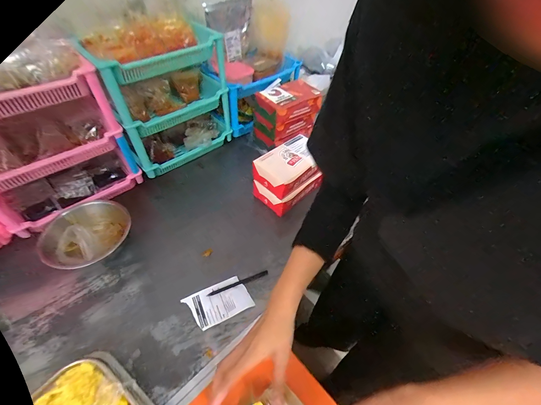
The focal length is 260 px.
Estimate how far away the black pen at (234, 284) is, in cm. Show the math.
Opposite edges: (207, 295), (268, 272)
True size across the line of sight ≈ 14.3 cm
Size in pixels = √((268 − 207)² + (295 − 272)²) = 65 px
Depth = focal length × true size / size in pixels = 260 × 14.3 / 65 = 57.2 cm
